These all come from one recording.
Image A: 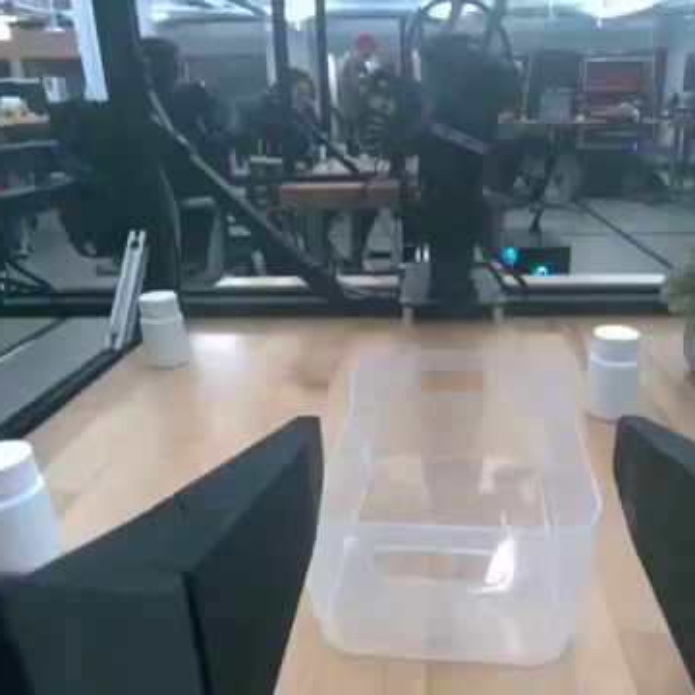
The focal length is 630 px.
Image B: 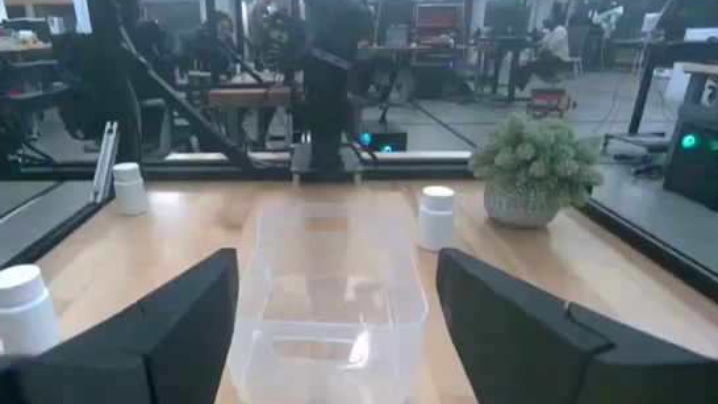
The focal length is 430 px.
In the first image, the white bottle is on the left.
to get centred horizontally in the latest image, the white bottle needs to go right.
